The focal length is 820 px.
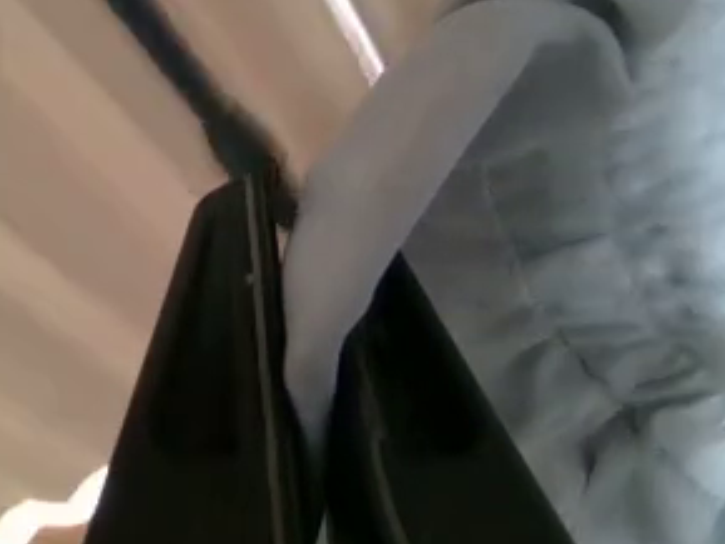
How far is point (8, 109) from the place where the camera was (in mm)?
611

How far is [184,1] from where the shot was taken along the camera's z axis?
1.927 ft

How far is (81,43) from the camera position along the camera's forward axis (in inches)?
22.71

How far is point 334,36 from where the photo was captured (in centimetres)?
65.5

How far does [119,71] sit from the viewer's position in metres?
0.616

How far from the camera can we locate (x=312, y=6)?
0.624 metres

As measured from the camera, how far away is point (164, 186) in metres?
0.720

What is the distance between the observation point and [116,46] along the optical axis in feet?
1.972

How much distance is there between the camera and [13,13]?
1.787 ft
